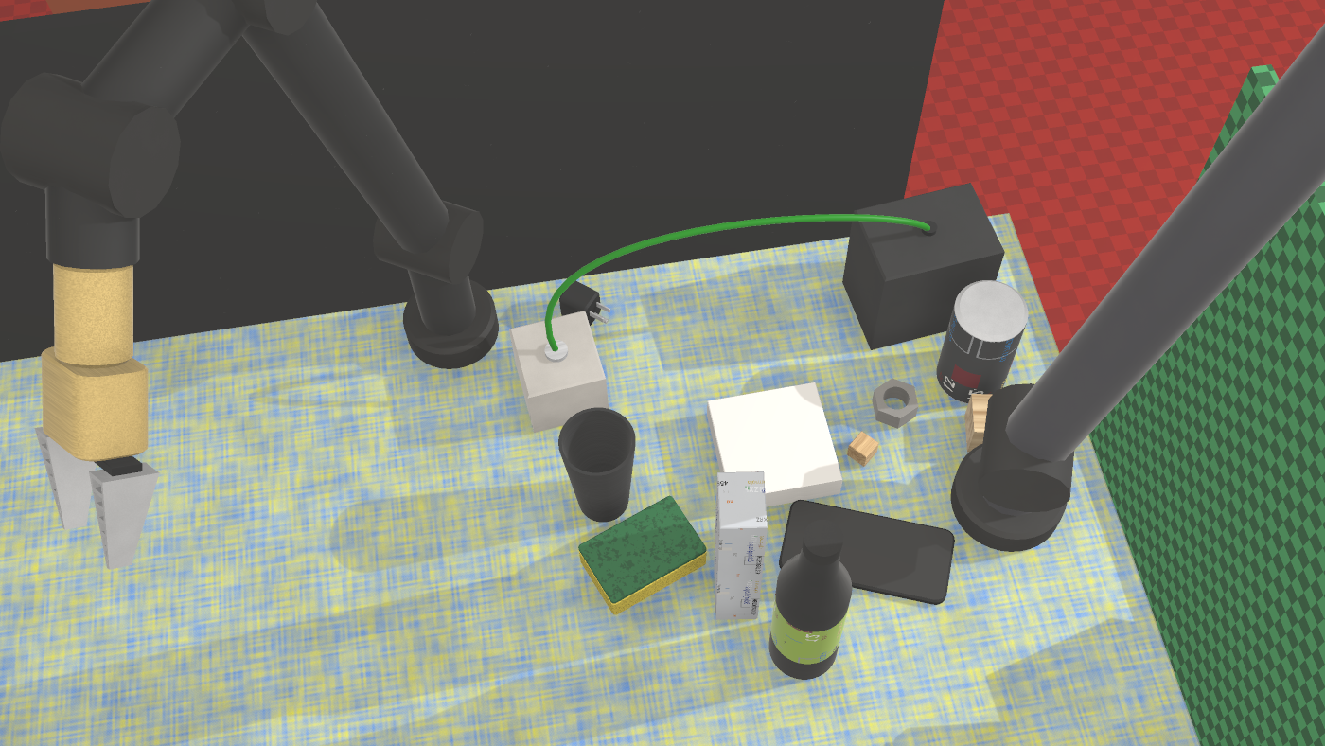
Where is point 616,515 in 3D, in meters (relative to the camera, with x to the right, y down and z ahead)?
(-0.042, 0.131, 1.353)

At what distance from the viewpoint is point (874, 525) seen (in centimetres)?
134.4

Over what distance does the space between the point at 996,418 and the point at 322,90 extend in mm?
621

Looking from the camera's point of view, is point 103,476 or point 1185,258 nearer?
point 103,476

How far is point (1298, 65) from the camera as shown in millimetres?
841

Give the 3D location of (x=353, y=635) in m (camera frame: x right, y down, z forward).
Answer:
(-0.274, 0.233, 1.307)

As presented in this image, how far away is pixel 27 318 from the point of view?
6.229 feet

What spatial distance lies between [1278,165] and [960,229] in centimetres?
50.4

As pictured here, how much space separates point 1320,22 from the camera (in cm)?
260.3

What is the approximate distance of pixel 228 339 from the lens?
146.7cm

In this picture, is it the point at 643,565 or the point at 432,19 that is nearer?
the point at 643,565

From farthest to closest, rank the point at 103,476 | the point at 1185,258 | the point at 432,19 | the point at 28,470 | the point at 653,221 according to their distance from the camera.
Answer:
the point at 653,221 > the point at 432,19 > the point at 28,470 > the point at 1185,258 > the point at 103,476

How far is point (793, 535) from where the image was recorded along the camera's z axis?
1340 mm

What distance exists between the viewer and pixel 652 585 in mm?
1302

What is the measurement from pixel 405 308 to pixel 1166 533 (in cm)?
96.2

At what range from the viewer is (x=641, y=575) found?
4.250ft

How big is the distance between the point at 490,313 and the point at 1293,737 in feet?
3.076
